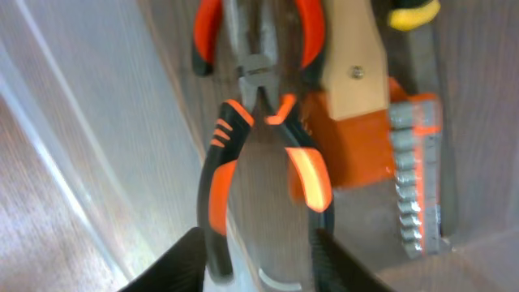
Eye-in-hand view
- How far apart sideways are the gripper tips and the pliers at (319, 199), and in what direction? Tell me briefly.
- Best guess: 31mm right.
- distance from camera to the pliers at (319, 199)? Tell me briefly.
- I'd estimate 128mm.
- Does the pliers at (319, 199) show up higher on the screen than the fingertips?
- Yes.
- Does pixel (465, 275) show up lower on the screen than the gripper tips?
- Yes.
